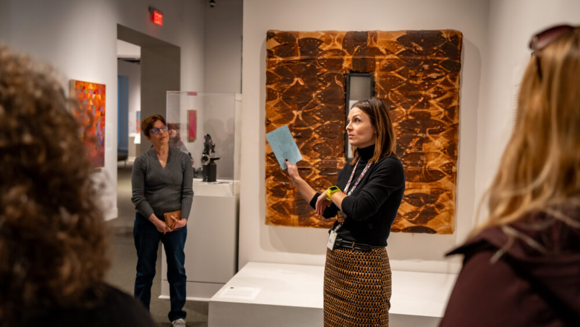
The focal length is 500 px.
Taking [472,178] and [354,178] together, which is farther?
[472,178]

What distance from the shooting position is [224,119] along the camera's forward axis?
4.71 meters

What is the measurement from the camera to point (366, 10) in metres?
4.39

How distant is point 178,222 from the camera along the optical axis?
3652 mm

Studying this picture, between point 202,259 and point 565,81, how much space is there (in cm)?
409

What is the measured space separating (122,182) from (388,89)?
1064cm

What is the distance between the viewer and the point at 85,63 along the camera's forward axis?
6.83 meters

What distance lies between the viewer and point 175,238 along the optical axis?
3.70m

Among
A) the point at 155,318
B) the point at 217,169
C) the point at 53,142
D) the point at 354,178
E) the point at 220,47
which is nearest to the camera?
the point at 53,142

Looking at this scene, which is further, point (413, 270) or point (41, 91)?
point (413, 270)

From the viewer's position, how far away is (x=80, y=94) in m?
6.66

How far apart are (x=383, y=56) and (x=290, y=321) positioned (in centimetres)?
233

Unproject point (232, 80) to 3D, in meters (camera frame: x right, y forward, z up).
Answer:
(-1.20, 10.38, 1.74)

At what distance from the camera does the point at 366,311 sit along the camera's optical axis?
2.31m

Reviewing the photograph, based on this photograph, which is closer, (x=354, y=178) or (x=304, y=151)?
(x=354, y=178)

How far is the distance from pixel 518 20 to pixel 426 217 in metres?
1.75

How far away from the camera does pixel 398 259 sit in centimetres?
446

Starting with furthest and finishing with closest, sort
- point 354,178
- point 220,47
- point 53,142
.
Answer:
point 220,47 → point 354,178 → point 53,142

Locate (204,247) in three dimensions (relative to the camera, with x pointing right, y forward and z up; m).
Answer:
(-0.79, 4.56, -0.77)

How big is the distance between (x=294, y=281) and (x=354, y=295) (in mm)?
1851

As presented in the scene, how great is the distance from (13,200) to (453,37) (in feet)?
13.6

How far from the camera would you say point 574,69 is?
0.79 meters

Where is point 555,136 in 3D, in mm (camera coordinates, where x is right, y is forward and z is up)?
(420, 785, 42)
